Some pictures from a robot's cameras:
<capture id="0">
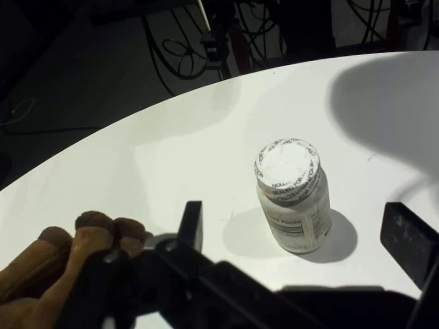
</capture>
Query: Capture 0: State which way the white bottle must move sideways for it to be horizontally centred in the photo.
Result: Left.
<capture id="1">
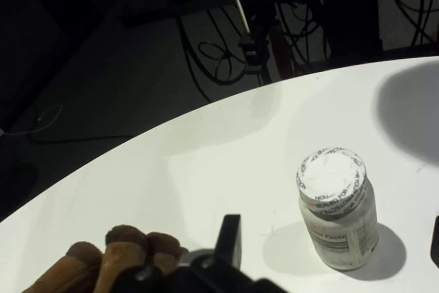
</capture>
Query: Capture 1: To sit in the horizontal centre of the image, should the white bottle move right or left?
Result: Left.
